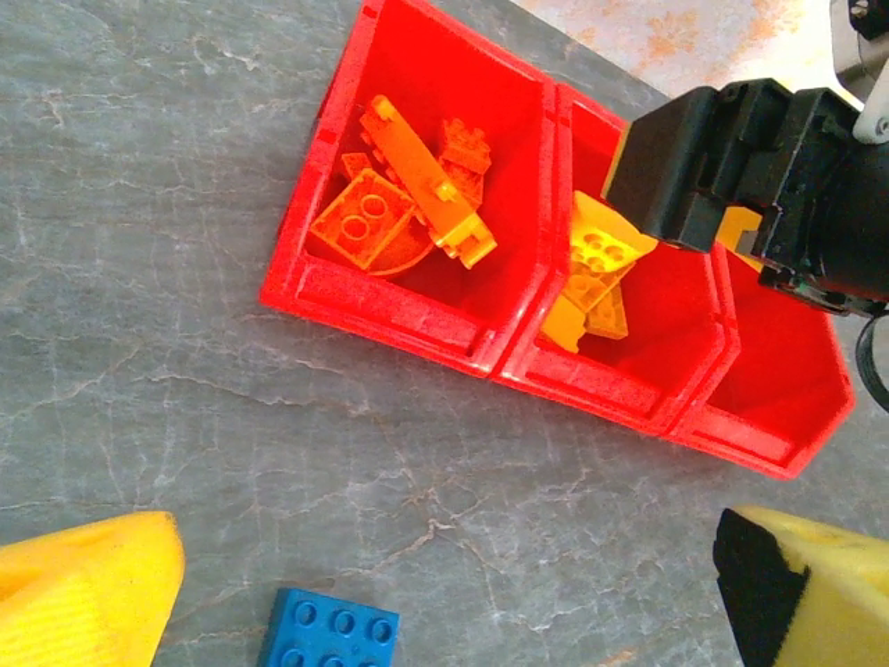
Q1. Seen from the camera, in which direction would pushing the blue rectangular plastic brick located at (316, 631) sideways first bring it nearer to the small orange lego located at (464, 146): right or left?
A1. right

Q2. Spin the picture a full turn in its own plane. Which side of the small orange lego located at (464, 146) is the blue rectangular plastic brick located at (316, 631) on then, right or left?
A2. left

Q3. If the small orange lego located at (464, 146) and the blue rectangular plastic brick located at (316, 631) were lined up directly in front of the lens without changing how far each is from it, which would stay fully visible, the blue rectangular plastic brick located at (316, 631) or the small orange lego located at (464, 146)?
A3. the blue rectangular plastic brick

